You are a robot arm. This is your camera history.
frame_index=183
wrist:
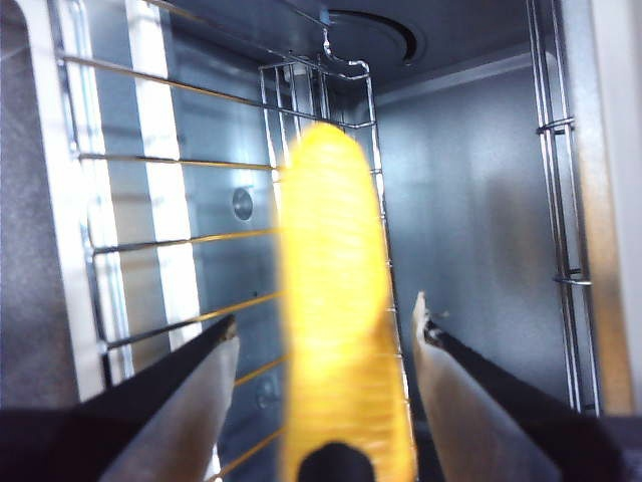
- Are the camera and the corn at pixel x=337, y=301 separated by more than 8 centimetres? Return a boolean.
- True
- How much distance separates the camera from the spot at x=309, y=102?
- 30.2 centimetres
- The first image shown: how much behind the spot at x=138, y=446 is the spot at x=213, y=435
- 3.6 centimetres
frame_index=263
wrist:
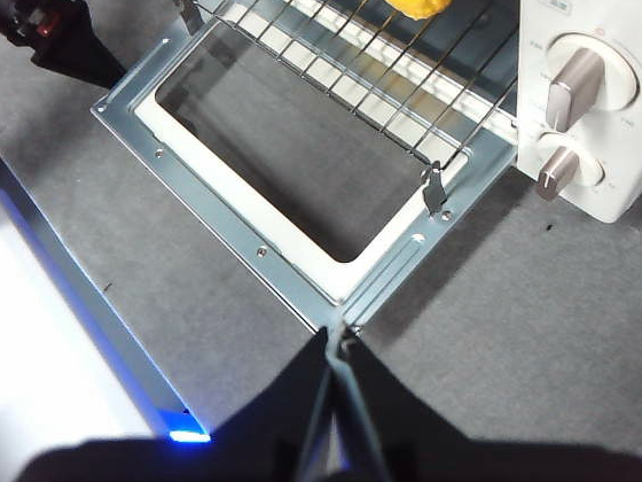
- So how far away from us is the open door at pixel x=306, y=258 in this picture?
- 33.4 centimetres
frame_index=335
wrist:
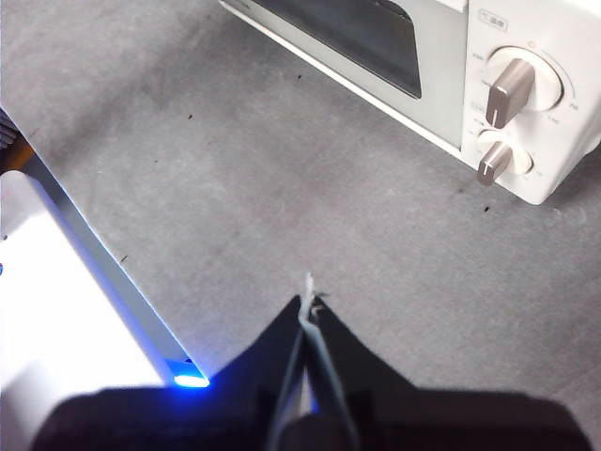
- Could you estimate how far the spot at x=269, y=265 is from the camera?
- 37.3 centimetres
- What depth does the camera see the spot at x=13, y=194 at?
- 49.1 centimetres
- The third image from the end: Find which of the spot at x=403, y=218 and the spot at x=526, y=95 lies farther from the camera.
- The spot at x=403, y=218
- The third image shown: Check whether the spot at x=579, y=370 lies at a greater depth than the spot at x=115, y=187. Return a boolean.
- False
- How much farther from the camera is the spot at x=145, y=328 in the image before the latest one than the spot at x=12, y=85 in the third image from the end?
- 23.3 centimetres
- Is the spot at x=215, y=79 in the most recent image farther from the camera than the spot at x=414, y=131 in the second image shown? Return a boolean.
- True
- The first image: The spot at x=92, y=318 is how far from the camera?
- 17.9 centimetres
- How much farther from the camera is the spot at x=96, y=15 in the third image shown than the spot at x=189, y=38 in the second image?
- 12.0 centimetres
